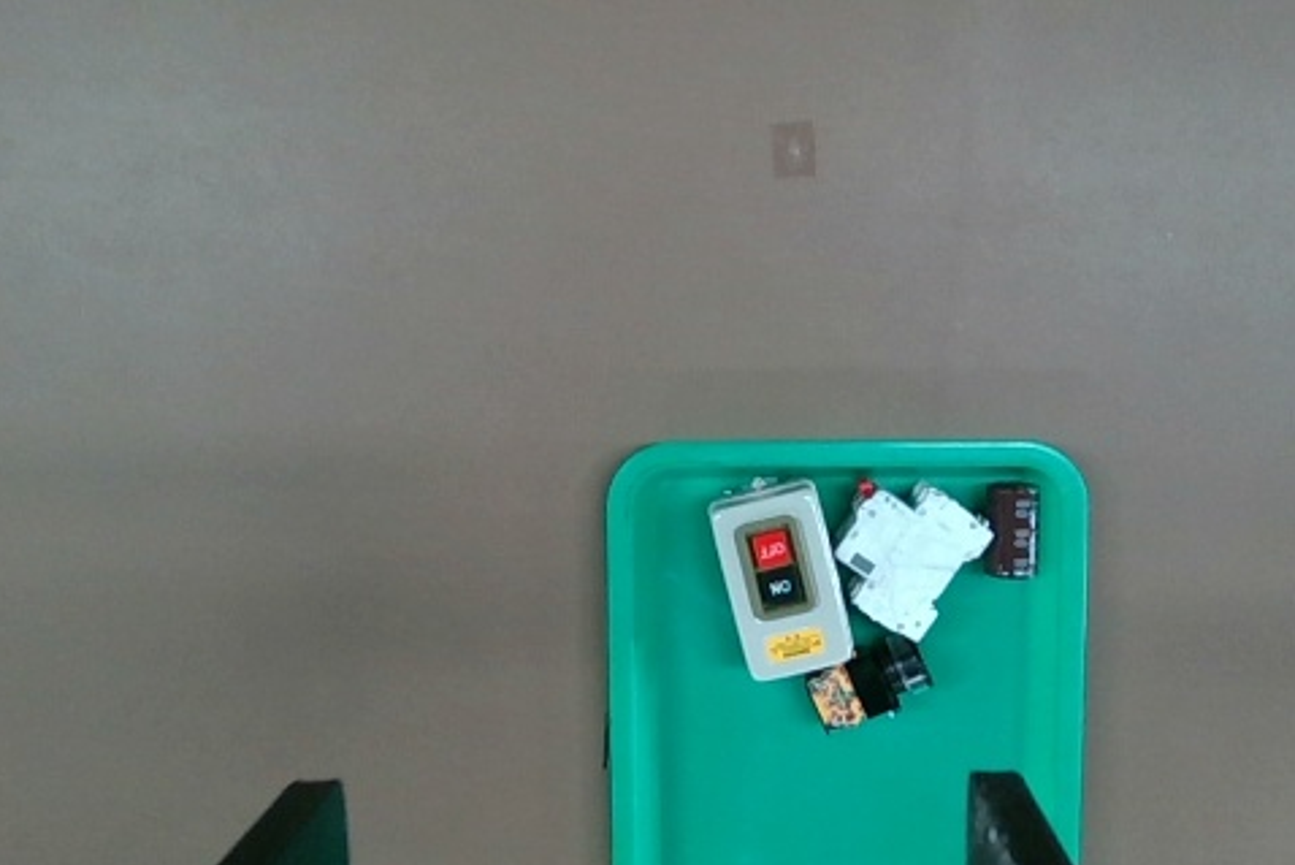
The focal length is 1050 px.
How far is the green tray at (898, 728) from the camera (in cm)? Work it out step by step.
True size: about 26.5 cm
Edges: (610, 728), (1082, 728)
Size in the image = 1082 - 610 = 472 px
Depth = focal length * true size / size in the image = 1050 * 26.5 / 472 = 59.0 cm
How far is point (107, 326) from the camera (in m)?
0.591
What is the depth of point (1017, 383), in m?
0.593
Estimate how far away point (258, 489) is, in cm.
60.0
